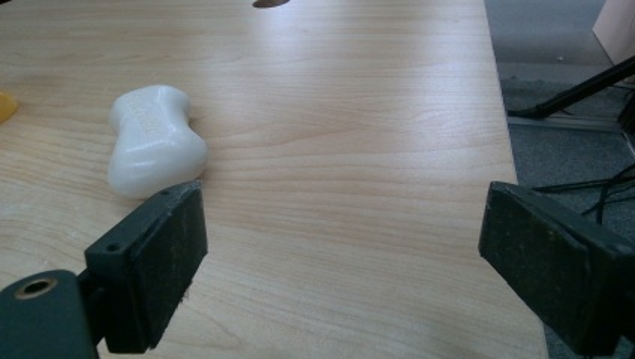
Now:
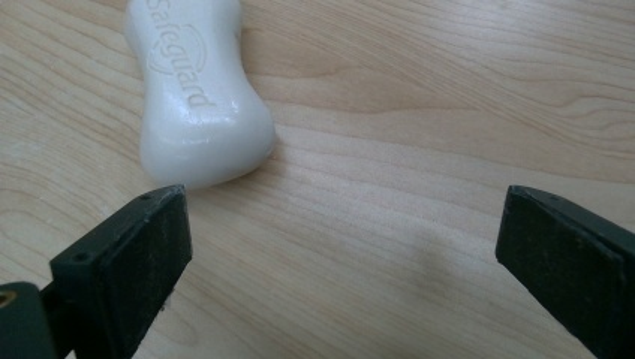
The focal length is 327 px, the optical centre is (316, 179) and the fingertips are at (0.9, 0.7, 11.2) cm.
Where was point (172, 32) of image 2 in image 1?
[140, 106]
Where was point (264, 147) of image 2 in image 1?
[199, 157]
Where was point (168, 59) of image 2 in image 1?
[135, 118]
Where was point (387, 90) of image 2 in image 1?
[292, 131]
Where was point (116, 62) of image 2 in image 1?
[101, 149]
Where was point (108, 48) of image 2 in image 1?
[97, 143]
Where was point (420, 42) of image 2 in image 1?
[313, 105]
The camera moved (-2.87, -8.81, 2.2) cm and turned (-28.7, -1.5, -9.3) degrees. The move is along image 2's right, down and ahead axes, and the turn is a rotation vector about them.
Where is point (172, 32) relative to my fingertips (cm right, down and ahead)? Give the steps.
Same point in image 1: (140, 106)
Lens distortion: small
Corrected for the turn = (140, 106) rotated by (28.7, 1.5, 9.3) degrees = (130, -145)
Disparity in y = -145 − 32 = -177 px
Pixels from centre = -145 − 179 = -324 px
Depth = (focal length × move down − pixels from centre × move ahead) / disparity = (327 × (-8.81) − (-324) × 2.2) / (-177) = (-2880.87 − (-712.8)) / (-177) = -2168.07 / (-177) = 12.2 cm
Right of the camera = (x − centre x) × depth / focal length = (172 − 316) × 12.2 / 327 = -5.4 cm
Down from the camera = (y − centre y) × depth / focal length = (32 − 179) × 12.2 / 327 = -5.5 cm
From the fingertips = (right, down, depth) − fingertips = (-5.4, -5.5, 12.2) − (0.9, 0.7, 11.2) = (-6.3, -6.2, 1.0) cm
Would the fingertips close on that exact spot? no
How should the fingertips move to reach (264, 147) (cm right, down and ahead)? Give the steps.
Same point in image 1: (199, 157)
Lens distortion: small
Corrected for the turn = (199, 157) rotated by (28.7, 1.5, 9.3) degrees = (208, -52)
Disparity in y = -52 − 147 = -199 px
Pixels from centre = -52 − 179 = -231 px
Depth = (focal length × move down − pixels from centre × move ahead) / disparity = (327 × (-8.81) − (-231) × 2.2) / (-199) = (-2880.87 − (-508.2)) / (-199) = -2372.67 / (-199) = 11.9 cm
Right of the camera = (x − centre x) × depth / focal length = (264 − 316) × 11.9 / 327 = -1.9 cm
Down from the camera = (y − centre y) × depth / focal length = (147 − 179) × 11.9 / 327 = -1.2 cm
From the fingertips = (right, down, depth) − fingertips = (-1.9, -1.2, 11.9) − (0.9, 0.7, 11.2) = (-2.8, -1.9, 0.7) cm
Would the fingertips close on that exact spot? maybe
